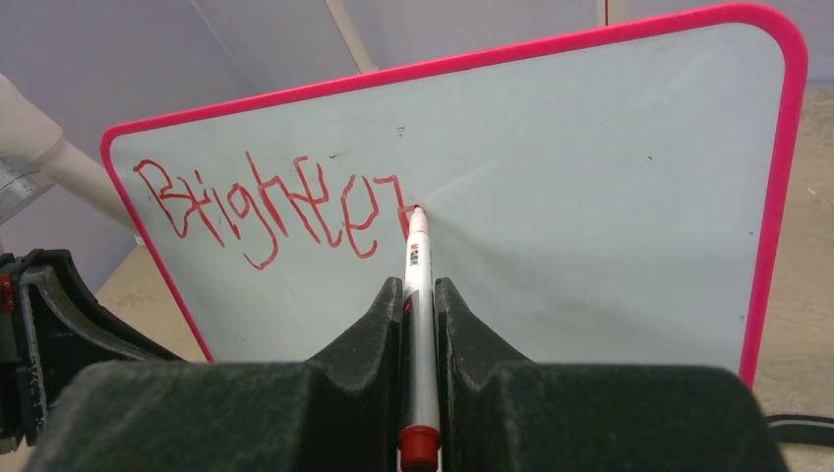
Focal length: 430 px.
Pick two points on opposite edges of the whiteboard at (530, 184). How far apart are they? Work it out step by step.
True span ≈ 34.6 cm
Opposite edges: (107, 167), (784, 195)
Span in the image = sqrt((784 - 107)^2 + (195 - 167)^2) = 678 px
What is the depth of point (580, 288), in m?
0.20
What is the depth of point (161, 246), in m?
0.28
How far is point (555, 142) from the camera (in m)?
0.17
